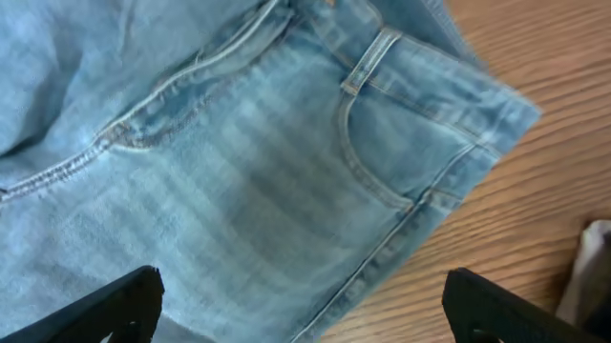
- Which way to the jeans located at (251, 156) from the tool tip, left or right?
- Left.
- how far ahead along the gripper direction is the jeans
Roughly is fine.
- 13 cm.
